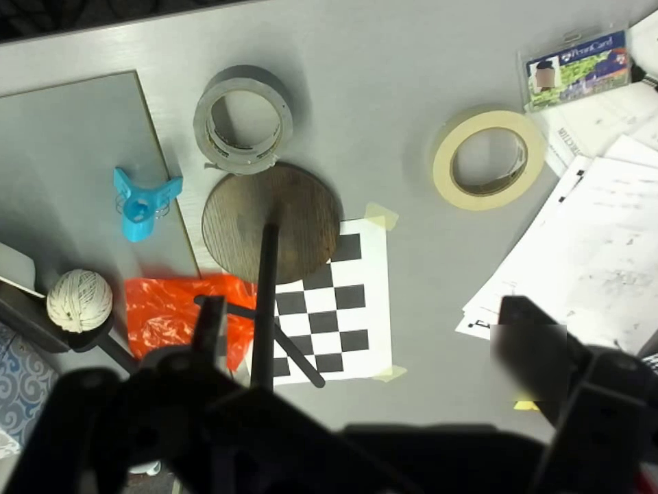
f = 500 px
Input: From what you can see, is the beige masking tape roll at (477, 197) too wide to fit between fingers opened to 200 millimeters?
A: No
B: Yes
Output: A
Input: Which horizontal direction in the frame leads the beige masking tape roll at (477, 197) to the red plastic bag at (160, 306)?
A: right
B: left
Output: B
Input: When the beige masking tape roll at (477, 197) is moved to the red plastic bag at (160, 306), is the motion up or down in the image?
A: up
B: down
Output: B
